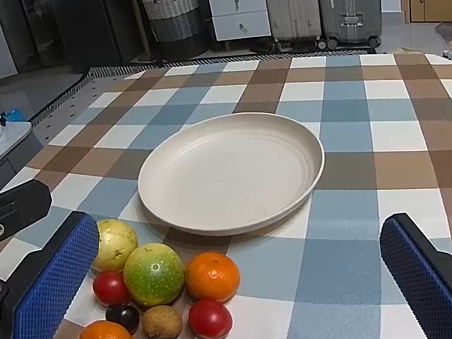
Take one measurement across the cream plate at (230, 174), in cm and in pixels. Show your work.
Physical size ≈ 19.9 cm
Opposite edges: (140, 199), (322, 149)
Apparent size = √((322 − 140)² + (199 − 149)²) = 189 px
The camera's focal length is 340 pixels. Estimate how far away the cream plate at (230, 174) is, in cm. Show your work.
Depth = focal length × physical size / apparent size = 340 × 19.9 / 189 = 35.8 cm
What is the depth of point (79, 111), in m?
2.080
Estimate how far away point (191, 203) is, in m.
0.348
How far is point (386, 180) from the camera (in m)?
0.329
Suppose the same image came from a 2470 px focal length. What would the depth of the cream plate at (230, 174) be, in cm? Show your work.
Depth = focal length × physical size / apparent size = 2470 × 19.9 / 189 = 260.1 cm
